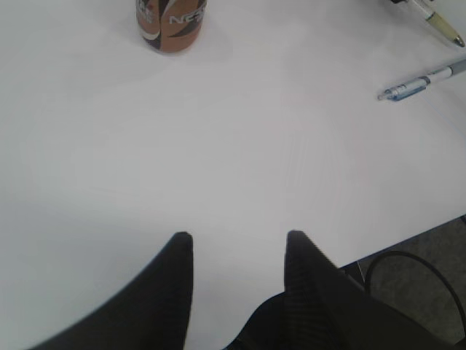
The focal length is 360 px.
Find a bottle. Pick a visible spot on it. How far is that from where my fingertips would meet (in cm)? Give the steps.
Where the fingertips would meet: pixel (240, 257), depth ≈ 12.0 cm
Bottle: pixel (170, 23), depth ≈ 28.5 cm
Forward = object depth − fingertip depth = 28.5 − 12.0 = 16.5 cm
Right of the fingertips ≈ -5.2 cm
Down from the fingertips ≈ -14.2 cm
Distance = √(forward² + right² + down²) = √(16.5² + (-5.2)² + (-14.2)²) = 22.4 cm
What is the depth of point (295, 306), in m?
0.104
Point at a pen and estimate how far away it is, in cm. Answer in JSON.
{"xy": [416, 85], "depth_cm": 38.4}
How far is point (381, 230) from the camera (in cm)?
36.0
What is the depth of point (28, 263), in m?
0.286
